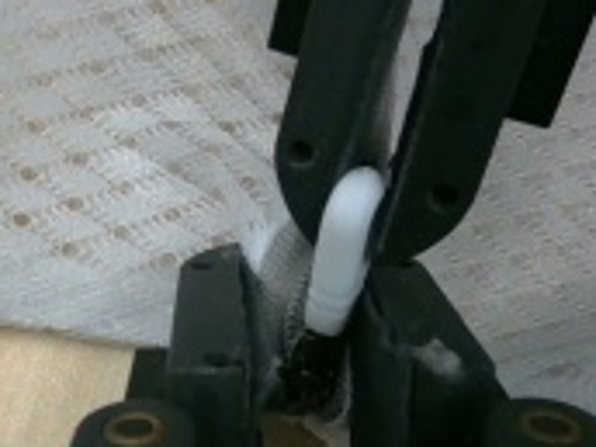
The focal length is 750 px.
**Question:** what depth is pixel <129, 244> at
Report lengths in inches. Roughly is fine. Tell me briefly.
**Answer:** Roughly 5 inches from the viewpoint.

**Question:** What depth would a depth sensor at the camera report for pixel <188, 382>, in inches? Roughly is fine. Tell me briefly.
**Answer:** 3 inches.

**Question:** Can you tell me which is farther away, pixel <500, 22> or pixel <5, 84>? Tell me briefly.
**Answer:** That's pixel <5, 84>.

**Question:** depth from camera for pixel <95, 403>
Report lengths in inches. Roughly is fine. Tell me briefly.
**Answer:** It's 4 inches away.

**Question:** If I'm looking through this camera, how far away is pixel <143, 213>, in inches? Roughly is fine. Tell me briefly.
**Answer:** Maybe 5 inches.

**Question:** the camera and pixel <161, 109> more than 8.5 inches apart?
**Answer:** No

